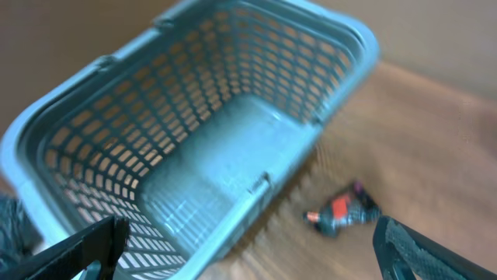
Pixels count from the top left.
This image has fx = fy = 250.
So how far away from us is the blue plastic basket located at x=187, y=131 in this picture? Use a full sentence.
The distance from the camera to the blue plastic basket located at x=187, y=131 is 55.0 centimetres.

